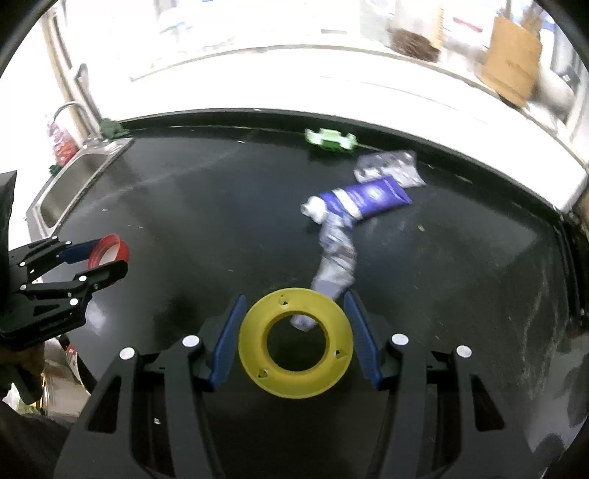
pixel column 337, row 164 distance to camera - 32.9 centimeters
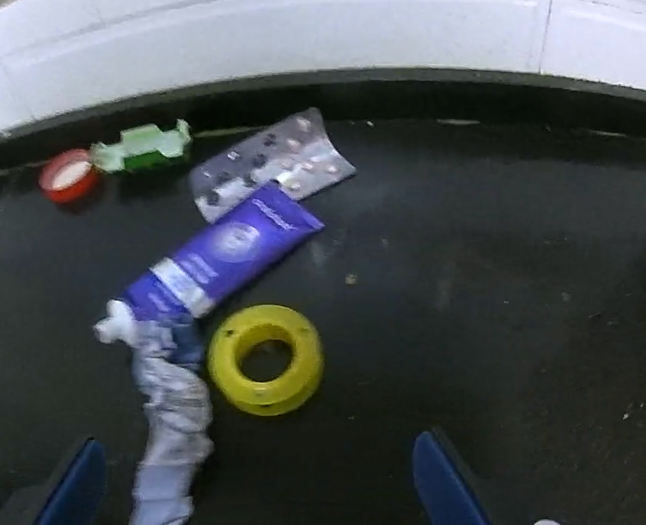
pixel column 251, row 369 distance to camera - 24.5 centimeters
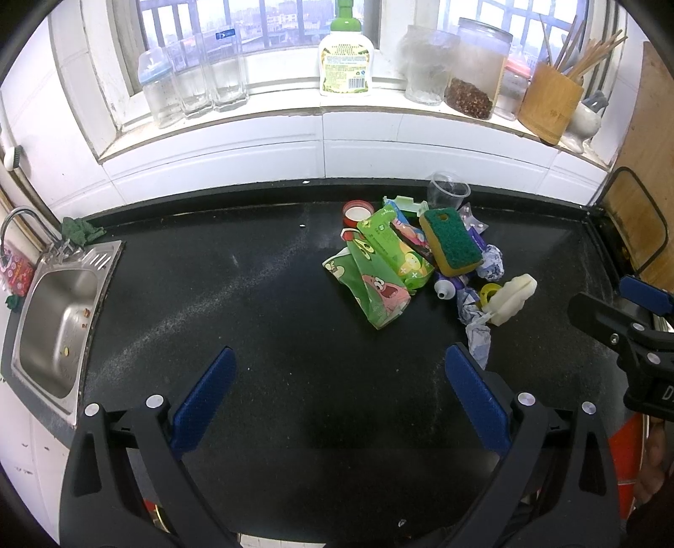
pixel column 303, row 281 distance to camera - 35.5 centimeters
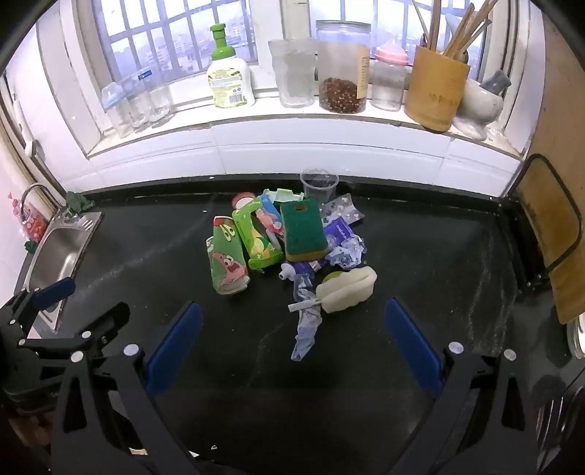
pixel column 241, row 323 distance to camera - 31.8 centimeters
